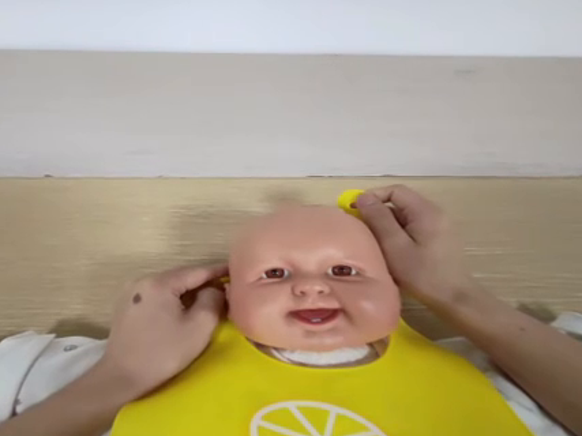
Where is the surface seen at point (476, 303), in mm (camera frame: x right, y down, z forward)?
(114, 70, 298)

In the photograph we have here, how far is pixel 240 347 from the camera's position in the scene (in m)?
0.277

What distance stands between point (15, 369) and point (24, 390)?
0.70 inches

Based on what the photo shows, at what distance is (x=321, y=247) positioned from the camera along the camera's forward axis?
26.6 cm

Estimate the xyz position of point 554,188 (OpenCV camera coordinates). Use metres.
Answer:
(0.284, -0.045, 0.521)

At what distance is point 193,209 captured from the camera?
1.393ft

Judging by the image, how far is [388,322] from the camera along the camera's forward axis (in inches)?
10.41

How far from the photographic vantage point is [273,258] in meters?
0.259

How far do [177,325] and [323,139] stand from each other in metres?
0.369

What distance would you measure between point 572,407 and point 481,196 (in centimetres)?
27.5

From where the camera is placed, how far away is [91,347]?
0.934ft

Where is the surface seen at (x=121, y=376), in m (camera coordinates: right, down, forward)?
(-0.100, 0.121, 0.242)

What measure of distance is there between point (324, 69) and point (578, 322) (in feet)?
1.638

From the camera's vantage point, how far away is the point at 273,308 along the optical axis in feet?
0.816

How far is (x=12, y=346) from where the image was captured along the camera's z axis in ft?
0.857

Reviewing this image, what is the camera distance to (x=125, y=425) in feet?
0.735

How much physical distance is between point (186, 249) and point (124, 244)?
0.059m
